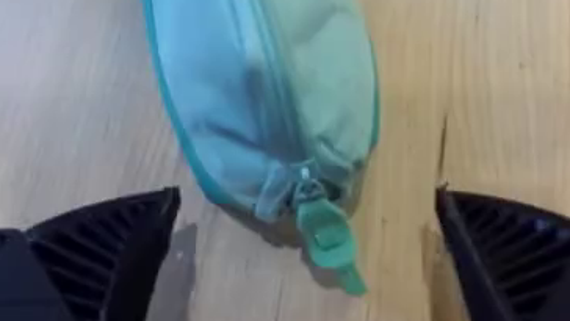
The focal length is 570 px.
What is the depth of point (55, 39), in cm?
26.9
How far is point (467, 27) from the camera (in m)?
0.278
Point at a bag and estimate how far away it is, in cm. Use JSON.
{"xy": [256, 24], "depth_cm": 17.4}
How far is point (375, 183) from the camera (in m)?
0.249
